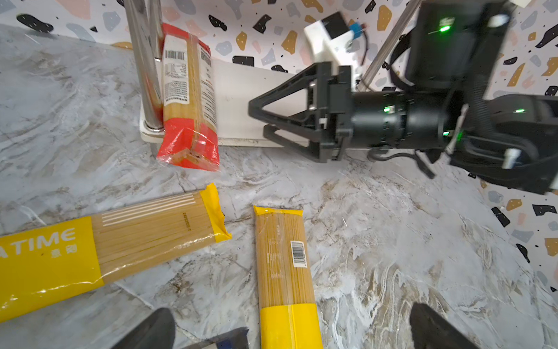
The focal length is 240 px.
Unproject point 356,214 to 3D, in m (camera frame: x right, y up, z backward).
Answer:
(0.154, -0.075, -0.459)

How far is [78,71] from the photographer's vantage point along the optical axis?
46.1 centimetres

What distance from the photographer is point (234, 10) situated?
547 millimetres

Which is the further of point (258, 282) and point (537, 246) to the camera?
point (537, 246)

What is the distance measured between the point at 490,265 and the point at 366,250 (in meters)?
0.32

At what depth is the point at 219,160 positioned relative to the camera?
0.34 meters

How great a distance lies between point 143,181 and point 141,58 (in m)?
0.17

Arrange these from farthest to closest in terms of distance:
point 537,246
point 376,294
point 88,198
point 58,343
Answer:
point 537,246
point 376,294
point 88,198
point 58,343

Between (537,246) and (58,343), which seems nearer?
(58,343)

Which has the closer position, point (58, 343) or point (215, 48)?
point (58, 343)

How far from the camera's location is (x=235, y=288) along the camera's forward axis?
1.073 feet

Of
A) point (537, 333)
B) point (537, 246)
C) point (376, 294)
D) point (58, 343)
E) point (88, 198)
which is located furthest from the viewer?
point (537, 246)

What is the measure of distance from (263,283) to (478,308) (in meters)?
0.42

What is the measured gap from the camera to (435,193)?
1.883 ft

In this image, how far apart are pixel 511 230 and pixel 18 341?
98.3cm

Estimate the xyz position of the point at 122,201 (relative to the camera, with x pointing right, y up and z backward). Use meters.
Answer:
(-0.220, -0.037, -0.351)

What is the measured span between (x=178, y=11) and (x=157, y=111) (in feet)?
1.03

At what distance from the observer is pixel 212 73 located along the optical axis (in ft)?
1.45

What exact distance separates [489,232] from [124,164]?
791mm

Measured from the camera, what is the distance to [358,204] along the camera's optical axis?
476 mm

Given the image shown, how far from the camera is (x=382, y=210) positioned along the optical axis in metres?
0.48

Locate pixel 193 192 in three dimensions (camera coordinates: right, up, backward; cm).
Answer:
(-12.6, -2.7, -36.4)

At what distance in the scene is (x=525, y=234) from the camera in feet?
1.93
